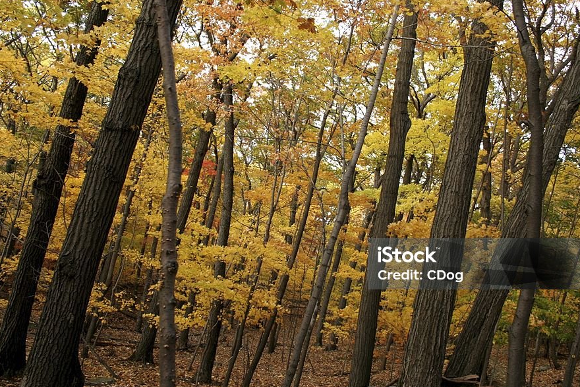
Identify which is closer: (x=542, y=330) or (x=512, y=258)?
(x=512, y=258)

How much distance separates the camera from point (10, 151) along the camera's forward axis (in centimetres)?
949

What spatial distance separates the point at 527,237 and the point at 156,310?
9.44 metres

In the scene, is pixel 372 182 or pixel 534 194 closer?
pixel 534 194

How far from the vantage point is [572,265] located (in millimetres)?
9292

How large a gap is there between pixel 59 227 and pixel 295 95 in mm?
6809

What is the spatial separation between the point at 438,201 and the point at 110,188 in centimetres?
343

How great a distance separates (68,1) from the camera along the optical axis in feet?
22.5

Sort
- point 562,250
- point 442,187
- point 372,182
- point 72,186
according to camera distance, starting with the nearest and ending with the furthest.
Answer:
point 442,187 → point 562,250 → point 72,186 → point 372,182

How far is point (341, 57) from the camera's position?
720cm

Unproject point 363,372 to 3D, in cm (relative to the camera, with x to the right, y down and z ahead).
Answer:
(106, 259, 652)

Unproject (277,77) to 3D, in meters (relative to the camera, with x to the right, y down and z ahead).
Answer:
(-0.26, -2.33, 9.04)

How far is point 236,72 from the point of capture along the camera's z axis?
811cm

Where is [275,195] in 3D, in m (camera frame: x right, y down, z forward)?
(-0.36, 0.05, 11.04)

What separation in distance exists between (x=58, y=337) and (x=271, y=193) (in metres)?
7.17

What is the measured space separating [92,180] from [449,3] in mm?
3605

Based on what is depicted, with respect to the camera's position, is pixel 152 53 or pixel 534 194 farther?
pixel 152 53

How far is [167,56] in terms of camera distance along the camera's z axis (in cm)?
216

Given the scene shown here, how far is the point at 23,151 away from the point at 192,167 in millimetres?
4064

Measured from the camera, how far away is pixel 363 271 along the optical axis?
34.7 ft

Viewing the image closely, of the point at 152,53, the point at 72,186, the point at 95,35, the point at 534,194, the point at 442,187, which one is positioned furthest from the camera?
the point at 72,186

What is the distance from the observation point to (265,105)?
32.8 ft

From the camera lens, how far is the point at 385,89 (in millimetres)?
8761
